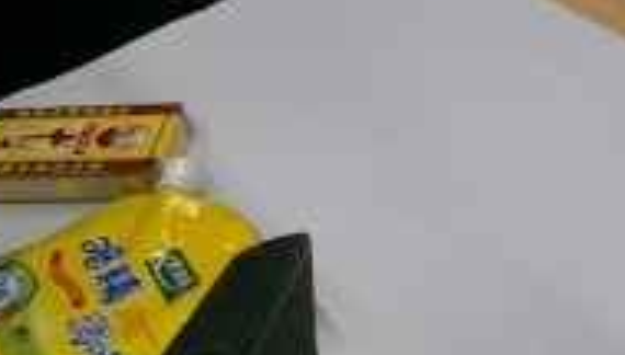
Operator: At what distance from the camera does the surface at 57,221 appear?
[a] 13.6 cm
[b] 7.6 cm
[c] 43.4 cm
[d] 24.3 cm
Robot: c
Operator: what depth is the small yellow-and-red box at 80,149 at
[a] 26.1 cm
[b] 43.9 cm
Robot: b
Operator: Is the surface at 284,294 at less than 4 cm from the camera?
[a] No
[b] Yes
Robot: a
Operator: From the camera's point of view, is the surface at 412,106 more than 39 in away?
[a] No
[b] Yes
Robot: a
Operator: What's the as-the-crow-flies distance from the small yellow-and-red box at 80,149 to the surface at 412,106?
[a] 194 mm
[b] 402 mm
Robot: a
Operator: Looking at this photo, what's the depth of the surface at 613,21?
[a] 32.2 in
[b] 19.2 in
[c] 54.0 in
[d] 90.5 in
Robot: b
